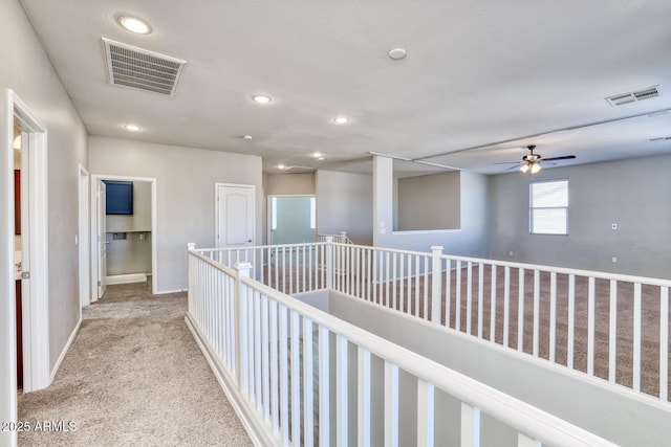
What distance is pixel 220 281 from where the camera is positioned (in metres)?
2.59

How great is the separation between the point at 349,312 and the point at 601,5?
4086 mm

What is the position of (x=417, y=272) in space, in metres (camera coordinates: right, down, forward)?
(1.01, 0.60, 3.78)

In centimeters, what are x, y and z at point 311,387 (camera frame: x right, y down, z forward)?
(-11, 77, 145)

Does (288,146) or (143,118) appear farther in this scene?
(288,146)

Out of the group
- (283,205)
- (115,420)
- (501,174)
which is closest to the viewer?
(115,420)

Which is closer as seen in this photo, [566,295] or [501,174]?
[566,295]

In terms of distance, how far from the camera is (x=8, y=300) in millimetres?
1667

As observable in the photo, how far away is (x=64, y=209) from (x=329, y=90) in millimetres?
2868

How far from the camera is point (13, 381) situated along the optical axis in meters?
1.71

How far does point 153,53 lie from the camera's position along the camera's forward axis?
2.45 m

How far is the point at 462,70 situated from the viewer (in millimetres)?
2707

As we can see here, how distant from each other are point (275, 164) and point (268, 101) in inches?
162

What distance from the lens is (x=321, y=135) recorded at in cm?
489

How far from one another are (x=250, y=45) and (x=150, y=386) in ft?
9.07

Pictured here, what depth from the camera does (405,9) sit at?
6.29ft

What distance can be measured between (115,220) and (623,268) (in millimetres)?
10875

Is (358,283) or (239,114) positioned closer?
(239,114)

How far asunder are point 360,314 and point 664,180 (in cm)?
688

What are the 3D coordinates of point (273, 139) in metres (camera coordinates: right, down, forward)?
(-1.03, -1.39, 5.11)

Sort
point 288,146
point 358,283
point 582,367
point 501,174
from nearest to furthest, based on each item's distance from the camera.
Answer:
point 582,367 → point 358,283 → point 288,146 → point 501,174

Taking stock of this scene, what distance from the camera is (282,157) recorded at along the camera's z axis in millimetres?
6578

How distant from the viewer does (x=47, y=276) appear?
2441 mm
